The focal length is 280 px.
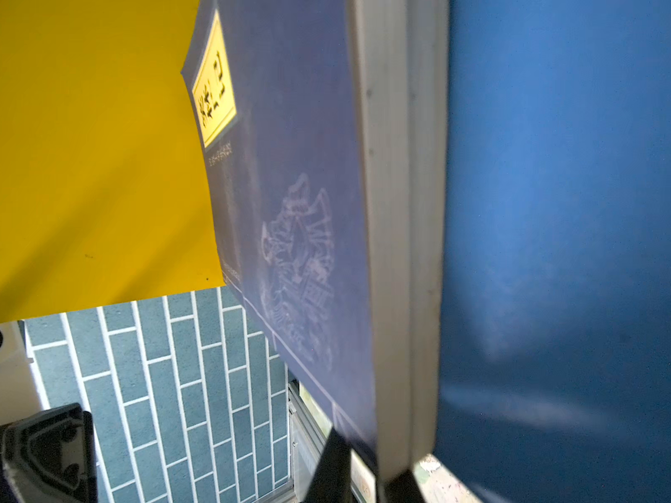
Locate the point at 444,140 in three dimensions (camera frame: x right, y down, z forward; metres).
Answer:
(0.021, -0.020, 0.055)

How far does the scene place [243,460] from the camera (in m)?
0.638

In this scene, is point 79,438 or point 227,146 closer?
point 227,146

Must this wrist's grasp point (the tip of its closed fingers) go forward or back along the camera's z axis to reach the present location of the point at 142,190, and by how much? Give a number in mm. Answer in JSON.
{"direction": "forward", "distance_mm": 99}

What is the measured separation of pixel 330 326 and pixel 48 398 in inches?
23.33

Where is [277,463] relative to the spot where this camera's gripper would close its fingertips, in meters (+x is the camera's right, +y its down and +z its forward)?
(-0.147, 0.432, 0.597)

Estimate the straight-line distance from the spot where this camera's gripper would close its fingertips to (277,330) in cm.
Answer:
4.4

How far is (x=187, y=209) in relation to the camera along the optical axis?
8.03 inches

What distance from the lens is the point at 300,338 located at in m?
0.093

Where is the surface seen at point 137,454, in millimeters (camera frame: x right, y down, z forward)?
(-352, 340, 523)

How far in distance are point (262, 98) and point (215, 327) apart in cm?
53.4

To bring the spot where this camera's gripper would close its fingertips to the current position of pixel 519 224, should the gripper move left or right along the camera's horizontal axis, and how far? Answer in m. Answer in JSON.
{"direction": "right", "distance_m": 0.025}

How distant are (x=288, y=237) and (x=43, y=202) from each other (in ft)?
0.560

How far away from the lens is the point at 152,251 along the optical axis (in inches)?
7.81

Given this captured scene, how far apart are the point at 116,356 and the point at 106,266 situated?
38.6 centimetres

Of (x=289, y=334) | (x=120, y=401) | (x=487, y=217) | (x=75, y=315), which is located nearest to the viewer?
(x=487, y=217)

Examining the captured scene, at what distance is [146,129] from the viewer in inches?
7.38

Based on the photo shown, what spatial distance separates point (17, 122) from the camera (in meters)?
0.162

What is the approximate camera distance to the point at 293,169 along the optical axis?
73mm

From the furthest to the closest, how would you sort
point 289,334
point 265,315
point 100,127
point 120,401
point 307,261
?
point 120,401 → point 100,127 → point 265,315 → point 289,334 → point 307,261

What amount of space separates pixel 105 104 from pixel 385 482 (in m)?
0.223

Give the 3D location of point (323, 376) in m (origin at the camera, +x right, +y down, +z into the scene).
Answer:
(-0.003, 0.034, 0.082)

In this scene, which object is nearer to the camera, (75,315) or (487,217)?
(487,217)

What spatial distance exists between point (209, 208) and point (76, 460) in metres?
0.167

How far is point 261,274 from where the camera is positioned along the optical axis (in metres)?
0.122

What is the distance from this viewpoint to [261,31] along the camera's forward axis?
0.074m

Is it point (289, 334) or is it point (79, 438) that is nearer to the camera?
point (289, 334)
